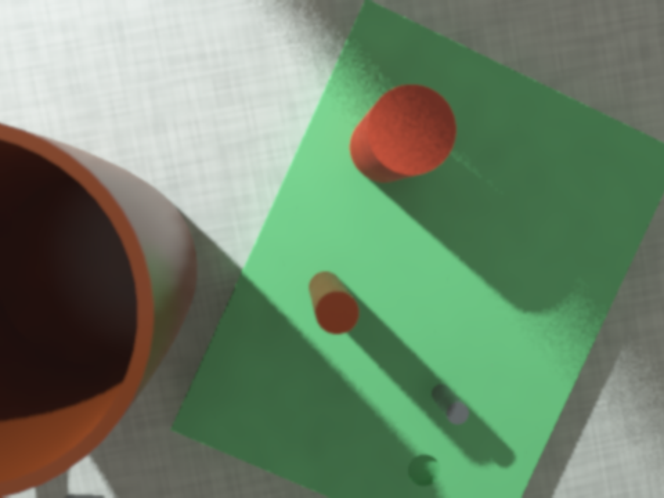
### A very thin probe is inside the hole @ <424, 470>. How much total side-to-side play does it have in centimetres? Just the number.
1

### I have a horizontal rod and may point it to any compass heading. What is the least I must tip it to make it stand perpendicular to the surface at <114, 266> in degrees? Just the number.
90

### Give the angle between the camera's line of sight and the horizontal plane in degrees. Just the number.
85

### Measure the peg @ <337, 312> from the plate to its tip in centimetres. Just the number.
6

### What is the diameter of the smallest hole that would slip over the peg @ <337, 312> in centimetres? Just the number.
1

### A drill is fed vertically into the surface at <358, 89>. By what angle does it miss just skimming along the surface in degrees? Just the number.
90

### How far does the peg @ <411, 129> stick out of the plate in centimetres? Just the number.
5

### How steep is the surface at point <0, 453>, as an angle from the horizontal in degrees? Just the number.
89

